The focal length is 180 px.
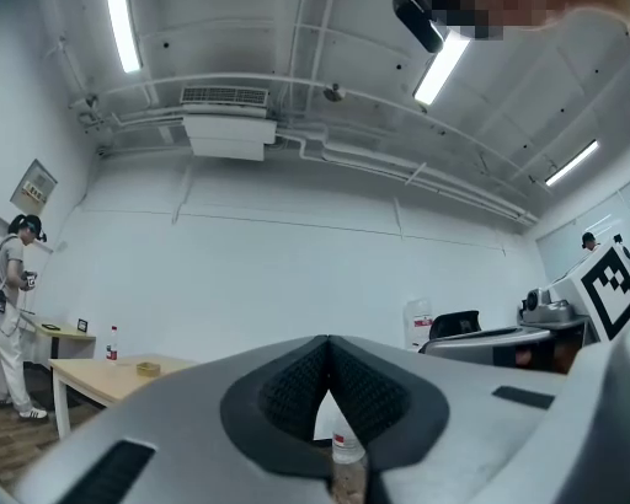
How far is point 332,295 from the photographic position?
5.978 ft

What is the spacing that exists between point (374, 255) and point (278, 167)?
1681 millimetres

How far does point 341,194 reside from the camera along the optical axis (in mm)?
2351

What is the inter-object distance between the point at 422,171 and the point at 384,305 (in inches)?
66.22

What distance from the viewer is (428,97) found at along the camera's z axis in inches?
47.23

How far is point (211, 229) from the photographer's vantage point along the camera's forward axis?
1838mm

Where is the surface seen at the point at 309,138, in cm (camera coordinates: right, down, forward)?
(-7.2, -121.9, 180.2)

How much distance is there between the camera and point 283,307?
1.697 m

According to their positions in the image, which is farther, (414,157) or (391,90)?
(414,157)

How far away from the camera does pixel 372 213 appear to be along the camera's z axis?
232.2 cm

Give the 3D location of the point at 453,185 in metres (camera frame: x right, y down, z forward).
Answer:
(1.988, -0.964, 2.185)

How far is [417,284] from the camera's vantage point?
2043 millimetres

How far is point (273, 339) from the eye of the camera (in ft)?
5.163

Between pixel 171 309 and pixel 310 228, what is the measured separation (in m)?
1.622

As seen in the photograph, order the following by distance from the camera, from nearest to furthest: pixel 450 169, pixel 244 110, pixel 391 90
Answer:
1. pixel 244 110
2. pixel 391 90
3. pixel 450 169

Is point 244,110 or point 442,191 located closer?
point 244,110

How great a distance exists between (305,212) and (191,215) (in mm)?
1296

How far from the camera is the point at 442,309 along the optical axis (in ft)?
6.489

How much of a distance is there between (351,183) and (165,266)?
2.436 metres

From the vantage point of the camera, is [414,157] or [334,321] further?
[414,157]

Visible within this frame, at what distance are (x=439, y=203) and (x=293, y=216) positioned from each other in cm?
248.6

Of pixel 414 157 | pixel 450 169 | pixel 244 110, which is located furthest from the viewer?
pixel 450 169

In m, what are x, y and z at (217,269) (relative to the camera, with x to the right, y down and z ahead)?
(-0.946, 0.176, 1.706)
